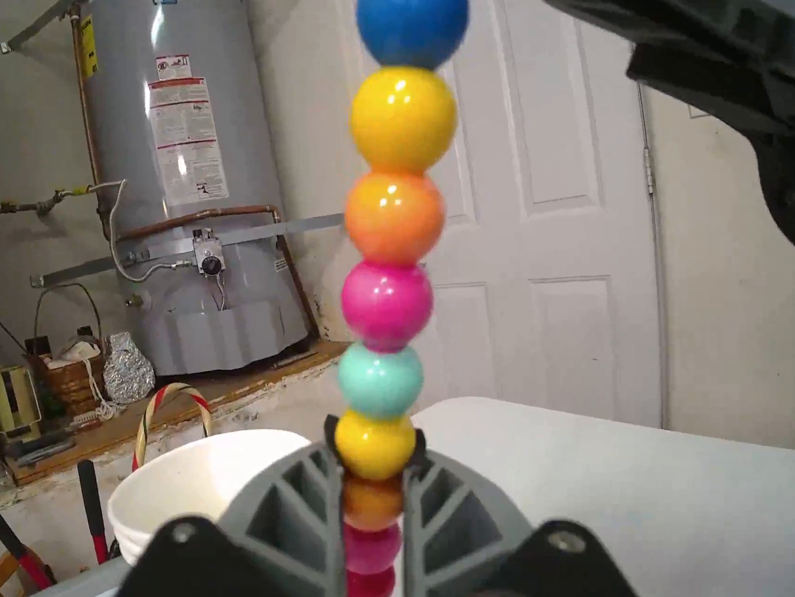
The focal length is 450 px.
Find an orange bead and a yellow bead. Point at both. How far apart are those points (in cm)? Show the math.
Orange bead: at (394, 212), depth ≈ 7.5 cm
Yellow bead: at (402, 112), depth ≈ 7.0 cm
Offset in the image plane ≈ 1.5 cm
Depth offset = 7.5 - 7.0 = 0.5 cm
Distance = sqrt(offset in the image plane^2 + depth offset^2) = sqrt(1.5^2 + 0.5^2) = 1.6 cm
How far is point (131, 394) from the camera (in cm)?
137.5
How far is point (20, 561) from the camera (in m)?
0.728
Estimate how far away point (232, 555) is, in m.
0.071
